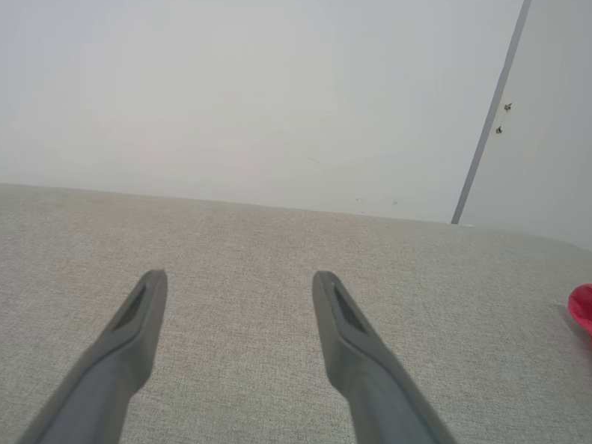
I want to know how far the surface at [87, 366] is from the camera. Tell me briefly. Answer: In camera coordinates, the surface at [87, 366] has a depth of 0.068 m.
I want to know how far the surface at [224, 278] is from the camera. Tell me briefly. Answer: In camera coordinates, the surface at [224, 278] has a depth of 0.310 m.
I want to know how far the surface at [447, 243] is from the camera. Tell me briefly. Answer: In camera coordinates, the surface at [447, 243] has a depth of 0.426 m.
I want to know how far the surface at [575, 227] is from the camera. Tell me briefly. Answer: In camera coordinates, the surface at [575, 227] has a depth of 0.771 m.
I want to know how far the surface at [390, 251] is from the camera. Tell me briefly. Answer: In camera coordinates, the surface at [390, 251] has a depth of 0.391 m.
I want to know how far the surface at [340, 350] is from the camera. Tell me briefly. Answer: In camera coordinates, the surface at [340, 350] has a depth of 0.085 m.
